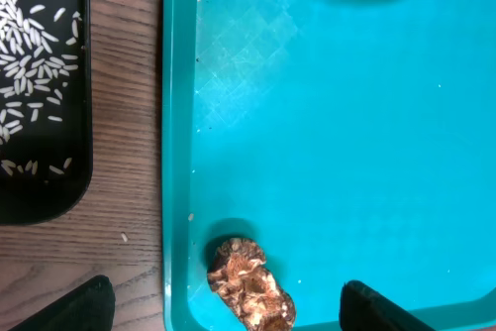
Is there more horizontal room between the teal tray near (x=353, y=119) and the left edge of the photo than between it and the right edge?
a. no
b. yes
b
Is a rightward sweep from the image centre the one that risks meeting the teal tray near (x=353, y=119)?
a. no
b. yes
b
